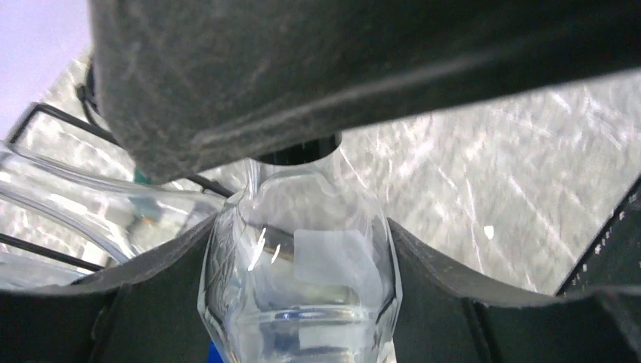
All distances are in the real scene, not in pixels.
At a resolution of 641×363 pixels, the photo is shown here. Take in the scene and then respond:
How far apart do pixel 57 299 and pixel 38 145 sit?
0.588 meters

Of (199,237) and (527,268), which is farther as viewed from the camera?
(527,268)

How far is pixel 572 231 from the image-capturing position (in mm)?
298

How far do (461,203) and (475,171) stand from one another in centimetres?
3.7

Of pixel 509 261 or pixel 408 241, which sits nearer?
pixel 408 241

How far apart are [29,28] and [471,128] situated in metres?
0.613

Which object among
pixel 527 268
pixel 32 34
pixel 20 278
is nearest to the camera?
pixel 20 278

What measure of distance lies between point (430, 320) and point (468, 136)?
0.310 meters

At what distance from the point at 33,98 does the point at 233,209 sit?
0.589 m

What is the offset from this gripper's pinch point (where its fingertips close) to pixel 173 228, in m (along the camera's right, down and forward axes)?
(-0.091, 0.012, 0.067)

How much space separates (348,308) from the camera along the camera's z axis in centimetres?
11.1

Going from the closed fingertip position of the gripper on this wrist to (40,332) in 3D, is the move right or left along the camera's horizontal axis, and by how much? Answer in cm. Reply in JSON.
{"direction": "left", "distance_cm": 3.5}

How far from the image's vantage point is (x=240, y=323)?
0.111 meters

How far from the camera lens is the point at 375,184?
1.158ft

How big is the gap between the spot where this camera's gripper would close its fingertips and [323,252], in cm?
3.6

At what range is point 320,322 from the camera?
0.110 metres

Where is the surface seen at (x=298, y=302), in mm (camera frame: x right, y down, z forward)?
(-7, 40, 111)

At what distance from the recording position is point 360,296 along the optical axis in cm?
11.2

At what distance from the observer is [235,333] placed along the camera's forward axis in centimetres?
11.1

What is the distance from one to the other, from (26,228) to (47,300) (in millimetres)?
547

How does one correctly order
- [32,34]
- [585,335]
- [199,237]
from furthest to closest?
[32,34] → [199,237] → [585,335]

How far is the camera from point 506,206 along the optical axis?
0.317 meters

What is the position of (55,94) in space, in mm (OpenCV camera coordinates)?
(-416, -141, 507)

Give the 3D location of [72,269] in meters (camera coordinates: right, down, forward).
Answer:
(-0.163, 0.057, 0.213)

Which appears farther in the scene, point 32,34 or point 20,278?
point 32,34

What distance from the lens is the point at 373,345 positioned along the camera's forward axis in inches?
4.58

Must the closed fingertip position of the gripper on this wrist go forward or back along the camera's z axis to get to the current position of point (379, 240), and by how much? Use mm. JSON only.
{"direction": "back", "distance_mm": 25}
